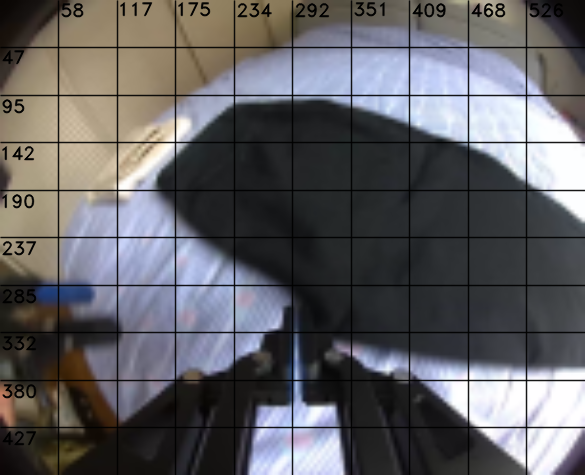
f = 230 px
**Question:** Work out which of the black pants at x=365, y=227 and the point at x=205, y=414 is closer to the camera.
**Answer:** the point at x=205, y=414

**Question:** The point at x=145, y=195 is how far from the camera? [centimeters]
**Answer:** 33.7 centimeters

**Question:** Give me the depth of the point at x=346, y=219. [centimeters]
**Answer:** 19.1 centimeters

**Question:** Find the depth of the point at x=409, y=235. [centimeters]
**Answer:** 17.3 centimeters

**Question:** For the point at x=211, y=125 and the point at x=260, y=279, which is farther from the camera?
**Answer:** the point at x=211, y=125

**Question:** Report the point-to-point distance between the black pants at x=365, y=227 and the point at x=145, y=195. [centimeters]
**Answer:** 37.6 centimeters

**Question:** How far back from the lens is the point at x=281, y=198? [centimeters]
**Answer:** 21.9 centimeters

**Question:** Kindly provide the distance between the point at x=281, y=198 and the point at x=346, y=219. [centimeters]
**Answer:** 6.8 centimeters

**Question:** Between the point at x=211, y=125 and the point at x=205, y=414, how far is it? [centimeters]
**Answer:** 39.6 centimeters

